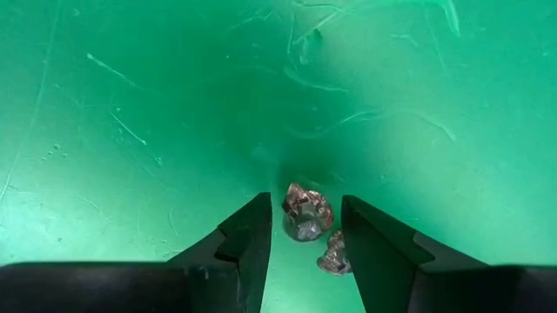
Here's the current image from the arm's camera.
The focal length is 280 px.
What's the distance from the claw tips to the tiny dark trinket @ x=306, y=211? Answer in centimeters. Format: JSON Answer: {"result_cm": 0.4}
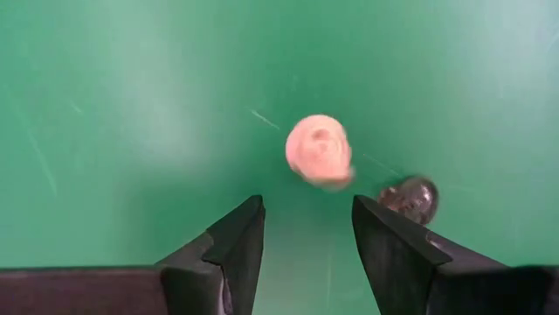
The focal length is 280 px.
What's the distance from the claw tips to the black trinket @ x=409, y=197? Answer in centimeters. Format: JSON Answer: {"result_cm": 4.4}
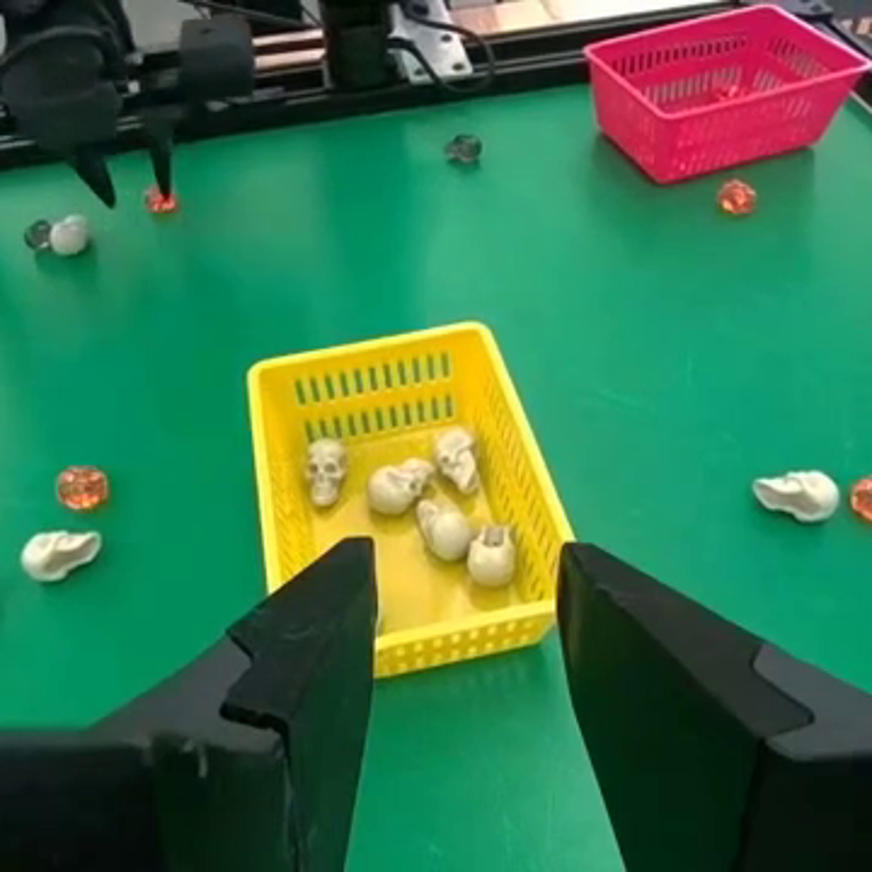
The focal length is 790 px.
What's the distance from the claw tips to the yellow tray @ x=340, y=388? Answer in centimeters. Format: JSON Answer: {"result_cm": 27.1}
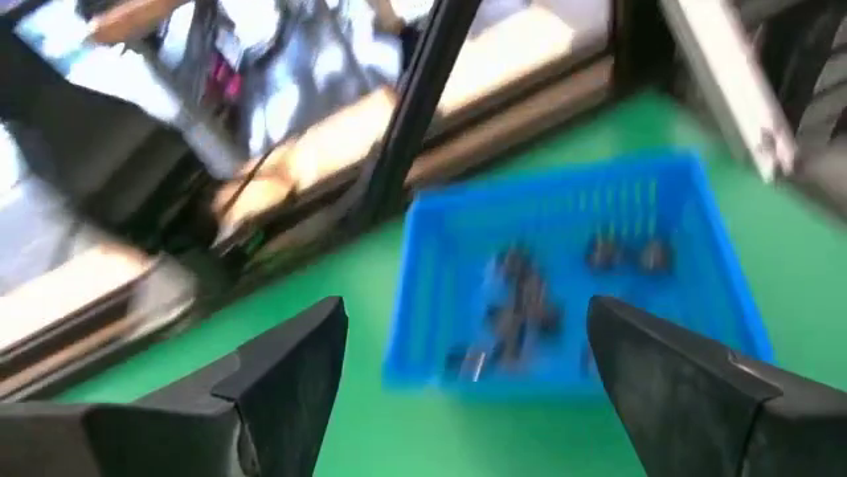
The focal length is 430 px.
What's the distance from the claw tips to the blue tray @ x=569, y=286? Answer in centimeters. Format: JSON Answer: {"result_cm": 13.2}
